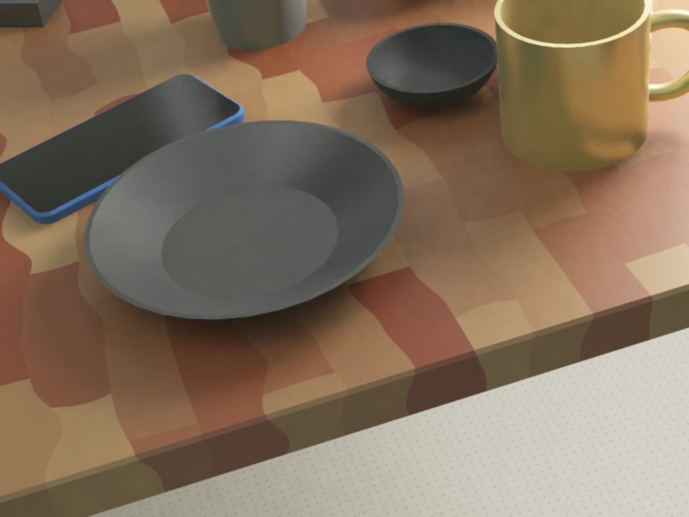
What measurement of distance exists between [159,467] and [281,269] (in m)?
0.13

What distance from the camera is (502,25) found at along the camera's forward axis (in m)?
0.73

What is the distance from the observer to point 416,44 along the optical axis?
856mm

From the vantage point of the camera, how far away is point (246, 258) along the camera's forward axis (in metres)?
0.73

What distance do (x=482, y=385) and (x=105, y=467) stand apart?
187 mm

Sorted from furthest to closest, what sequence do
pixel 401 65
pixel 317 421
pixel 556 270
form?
pixel 401 65 > pixel 556 270 > pixel 317 421

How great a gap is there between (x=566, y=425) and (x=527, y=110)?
86.4cm

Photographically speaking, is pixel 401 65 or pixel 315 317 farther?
pixel 401 65

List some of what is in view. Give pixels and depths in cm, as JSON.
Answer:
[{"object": "bowl", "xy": [433, 64], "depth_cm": 85.5}, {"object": "plate", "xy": [244, 219], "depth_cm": 75.5}]

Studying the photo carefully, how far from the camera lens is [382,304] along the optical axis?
691mm

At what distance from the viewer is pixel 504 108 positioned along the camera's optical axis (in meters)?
0.77

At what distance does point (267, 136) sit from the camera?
0.79m

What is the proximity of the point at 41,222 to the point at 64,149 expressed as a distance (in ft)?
0.21

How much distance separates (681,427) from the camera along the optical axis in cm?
152.8

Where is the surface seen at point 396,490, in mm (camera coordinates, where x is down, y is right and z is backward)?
(257, 58, -1508)

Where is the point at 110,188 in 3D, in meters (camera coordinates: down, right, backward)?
(-0.039, -0.131, -0.759)

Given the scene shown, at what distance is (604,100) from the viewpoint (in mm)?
730

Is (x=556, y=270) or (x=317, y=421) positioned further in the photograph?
(x=556, y=270)
